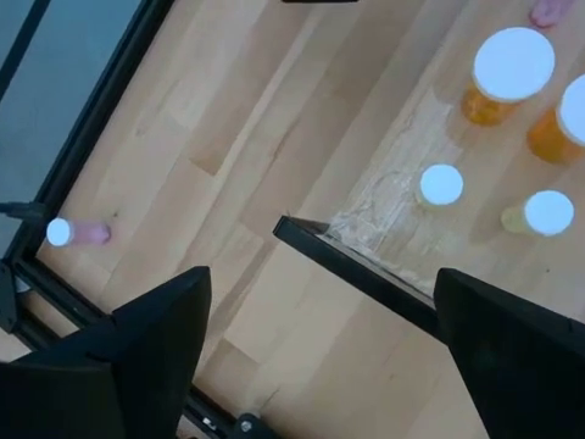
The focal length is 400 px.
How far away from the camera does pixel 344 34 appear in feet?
1.260

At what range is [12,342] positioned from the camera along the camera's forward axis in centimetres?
44.8

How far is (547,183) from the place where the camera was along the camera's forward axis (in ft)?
0.973

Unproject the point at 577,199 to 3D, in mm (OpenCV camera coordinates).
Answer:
(210, -15, 292)

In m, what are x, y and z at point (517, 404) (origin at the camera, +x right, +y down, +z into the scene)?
(0.043, 0.035, 0.075)

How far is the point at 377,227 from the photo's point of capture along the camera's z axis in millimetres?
322

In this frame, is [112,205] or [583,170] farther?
[112,205]

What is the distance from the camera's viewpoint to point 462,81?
0.316 meters

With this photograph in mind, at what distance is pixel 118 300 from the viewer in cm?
41.8

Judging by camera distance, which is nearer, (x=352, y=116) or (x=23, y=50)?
(x=352, y=116)

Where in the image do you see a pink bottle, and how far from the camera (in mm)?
[76,232], 378 mm

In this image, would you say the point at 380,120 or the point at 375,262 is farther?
the point at 380,120

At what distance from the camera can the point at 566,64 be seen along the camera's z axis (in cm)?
29.9

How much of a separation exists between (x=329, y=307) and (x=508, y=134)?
20.8cm

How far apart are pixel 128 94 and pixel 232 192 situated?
167 mm

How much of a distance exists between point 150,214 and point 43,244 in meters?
0.142

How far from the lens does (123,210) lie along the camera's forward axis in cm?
42.5

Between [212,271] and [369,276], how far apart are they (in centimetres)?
24.2
